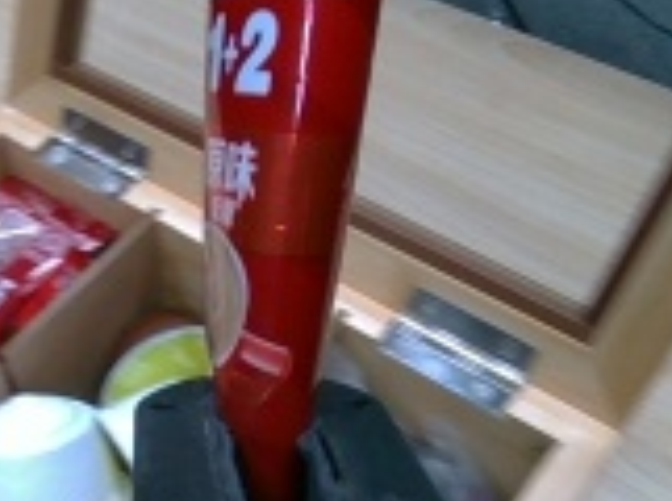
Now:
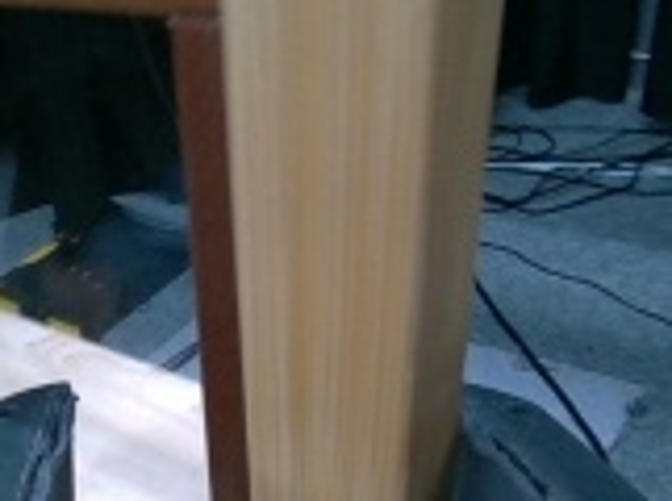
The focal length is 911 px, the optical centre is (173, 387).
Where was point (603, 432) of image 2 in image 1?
hidden
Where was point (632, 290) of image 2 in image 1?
[653, 5]
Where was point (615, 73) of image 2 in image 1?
out of view
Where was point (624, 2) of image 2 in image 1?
out of view
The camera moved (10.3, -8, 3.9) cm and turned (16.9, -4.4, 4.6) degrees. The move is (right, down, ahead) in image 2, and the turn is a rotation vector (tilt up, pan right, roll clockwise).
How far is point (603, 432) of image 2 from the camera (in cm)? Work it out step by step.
In image 1: hidden, so can't triangulate
Depth ≈ 125.4 cm
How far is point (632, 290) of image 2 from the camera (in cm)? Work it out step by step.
In image 1: (653, 5)
Lens distortion: small
With the camera's turn undone = (653, 5) rotated by (-16.9, 4.4, -4.6) degrees = (682, 247)
Parallax in x = 682 - 632 = 50 px
Pixels from centre = 682 - 173 = 509 px
Depth = (focal length × move right - pixels from centre × move ahead) / parallax = (911 × 10.3 - 509 × 3.9) / 50 = (9383.3 - 1985.1) / 50 = 7398.2 / 50 = 148.0 cm
